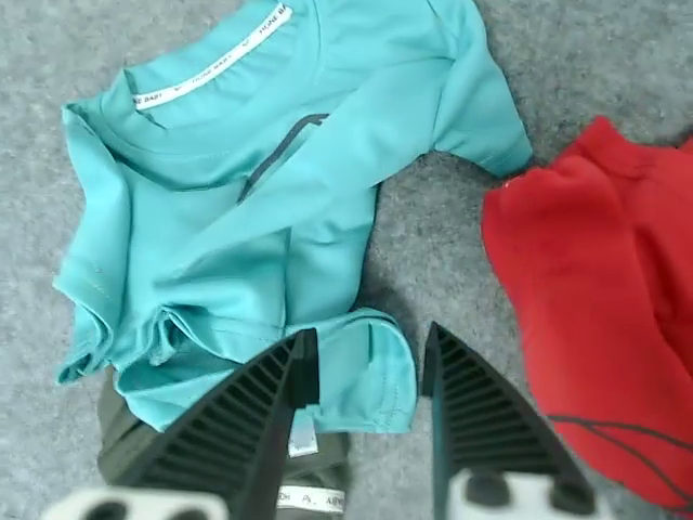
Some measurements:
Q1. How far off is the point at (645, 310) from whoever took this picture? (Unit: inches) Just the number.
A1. 8.0

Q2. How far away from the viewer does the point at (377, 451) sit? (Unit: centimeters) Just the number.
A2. 26.6

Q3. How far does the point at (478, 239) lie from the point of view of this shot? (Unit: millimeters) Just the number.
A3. 260

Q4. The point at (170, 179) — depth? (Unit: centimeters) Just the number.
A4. 27.5

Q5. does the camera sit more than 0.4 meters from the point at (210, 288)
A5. No.

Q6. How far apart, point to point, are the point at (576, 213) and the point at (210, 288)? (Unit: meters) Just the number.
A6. 0.168

